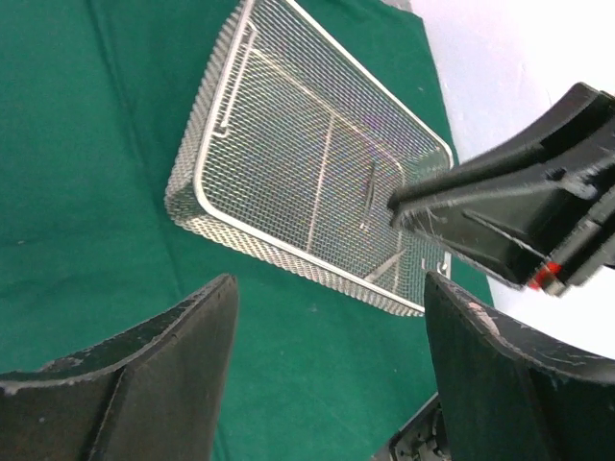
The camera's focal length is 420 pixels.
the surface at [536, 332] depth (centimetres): 8.8
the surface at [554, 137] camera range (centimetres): 20.4
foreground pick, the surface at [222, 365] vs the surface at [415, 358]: surface at [222, 365]
